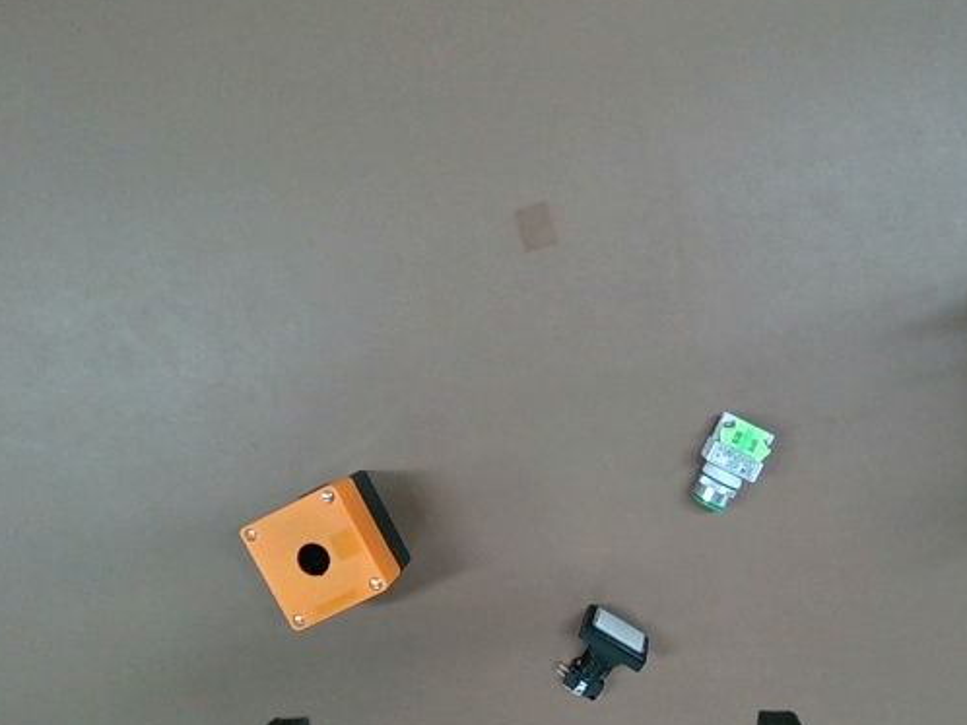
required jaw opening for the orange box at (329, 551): 8.8 cm
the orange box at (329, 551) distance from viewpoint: 47.9 cm
